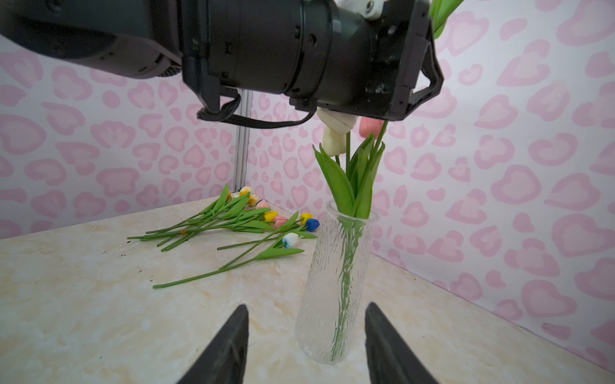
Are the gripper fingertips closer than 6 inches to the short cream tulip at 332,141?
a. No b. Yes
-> a
